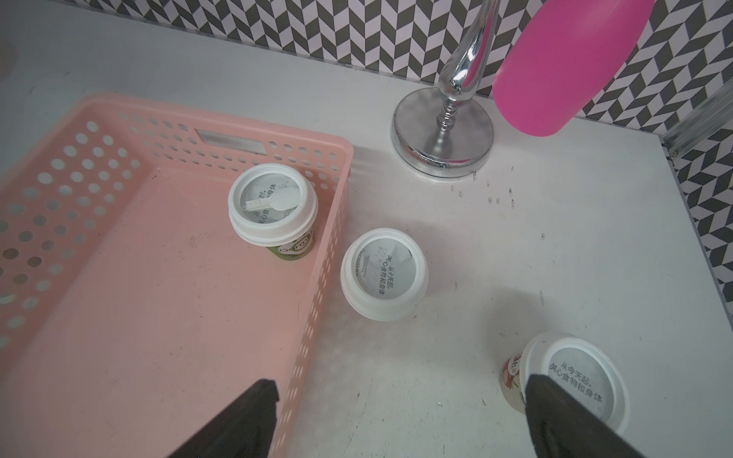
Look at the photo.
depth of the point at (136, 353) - 0.23 meters
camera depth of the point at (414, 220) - 0.32 meters
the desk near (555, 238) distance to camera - 0.33 meters
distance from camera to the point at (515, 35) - 0.36 meters
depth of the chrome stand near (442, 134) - 0.36 meters
